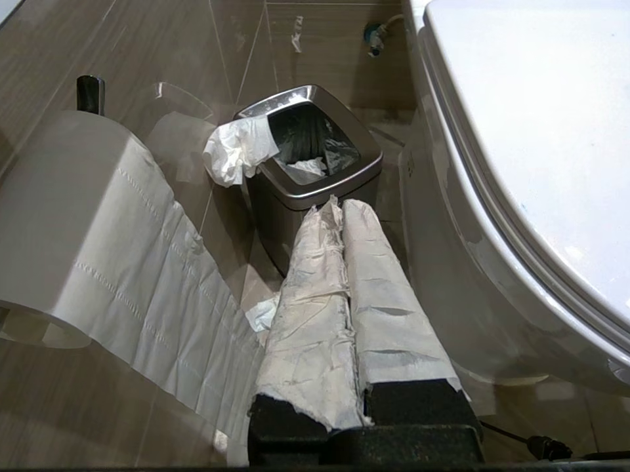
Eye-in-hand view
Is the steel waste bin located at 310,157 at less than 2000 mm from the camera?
Yep.
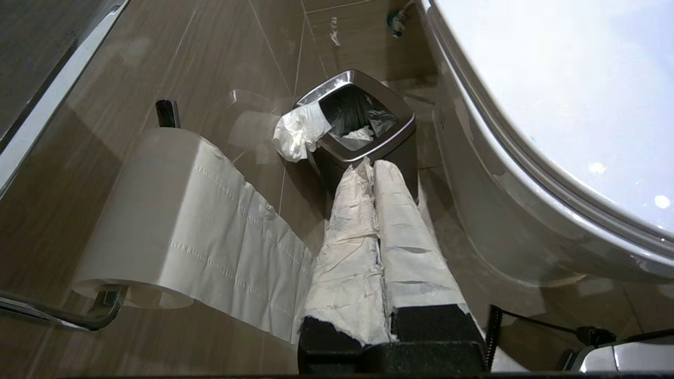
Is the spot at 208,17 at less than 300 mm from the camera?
Nope.
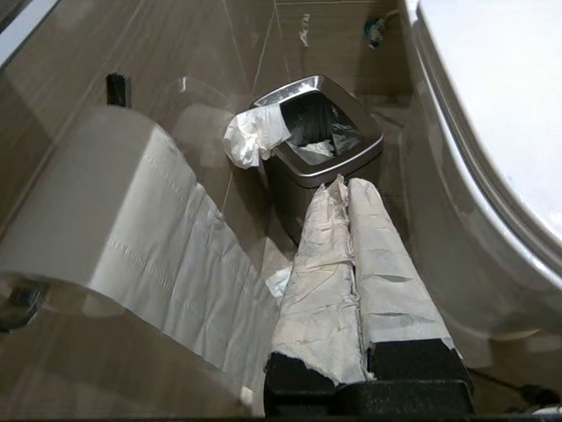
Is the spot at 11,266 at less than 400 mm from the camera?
Yep.
